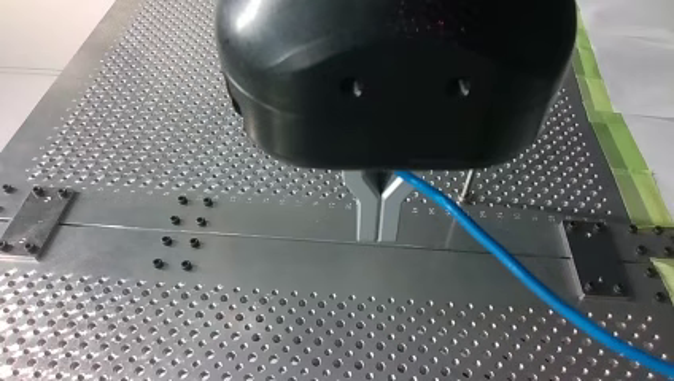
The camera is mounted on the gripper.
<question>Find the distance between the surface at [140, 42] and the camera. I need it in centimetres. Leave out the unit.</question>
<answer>80</answer>
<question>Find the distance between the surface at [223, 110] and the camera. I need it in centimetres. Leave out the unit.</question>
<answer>69</answer>
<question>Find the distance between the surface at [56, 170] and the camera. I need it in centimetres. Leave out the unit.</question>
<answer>60</answer>
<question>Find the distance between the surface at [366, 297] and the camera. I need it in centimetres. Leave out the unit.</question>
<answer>50</answer>
